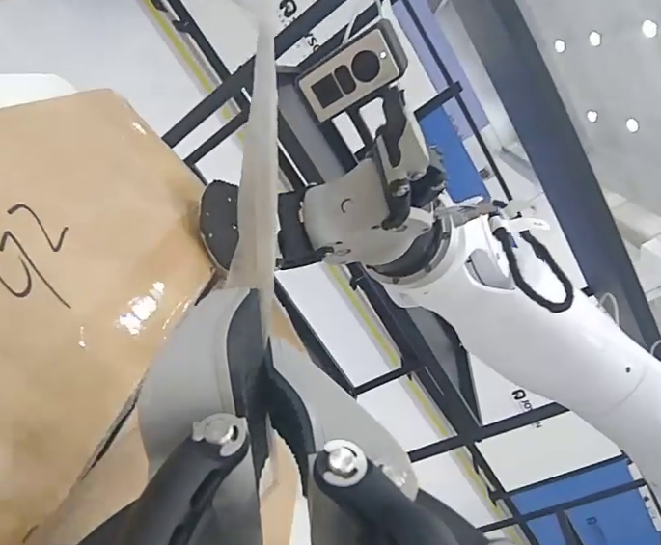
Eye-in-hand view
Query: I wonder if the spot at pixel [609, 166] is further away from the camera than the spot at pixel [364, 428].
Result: Yep.
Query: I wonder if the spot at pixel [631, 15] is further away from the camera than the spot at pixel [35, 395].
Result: Yep.
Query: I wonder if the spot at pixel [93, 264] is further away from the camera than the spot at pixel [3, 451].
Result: Yep.
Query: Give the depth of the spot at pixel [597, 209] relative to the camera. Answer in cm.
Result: 75.4
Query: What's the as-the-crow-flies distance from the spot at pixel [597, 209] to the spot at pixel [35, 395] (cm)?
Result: 81.0
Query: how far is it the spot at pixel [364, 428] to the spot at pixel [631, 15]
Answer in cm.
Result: 577.6
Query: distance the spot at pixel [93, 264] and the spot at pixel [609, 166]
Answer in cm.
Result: 652.1
